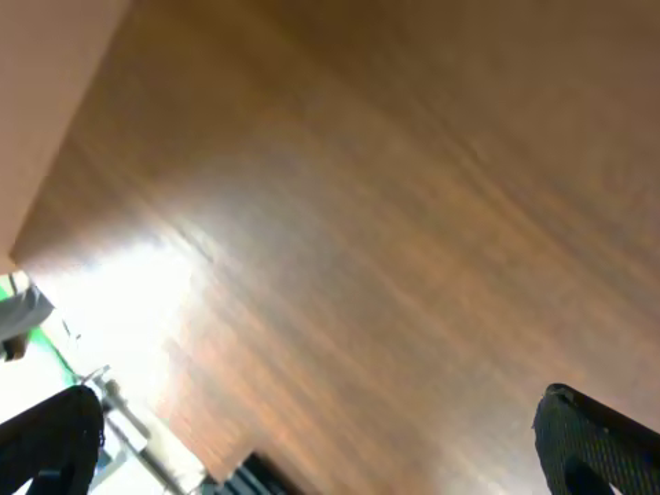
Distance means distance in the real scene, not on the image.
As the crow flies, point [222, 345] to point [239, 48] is 270 millimetres.
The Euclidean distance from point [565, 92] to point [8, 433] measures 342 millimetres.
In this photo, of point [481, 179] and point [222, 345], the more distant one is point [222, 345].
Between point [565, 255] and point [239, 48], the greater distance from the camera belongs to point [239, 48].
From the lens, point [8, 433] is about 70 millimetres away.
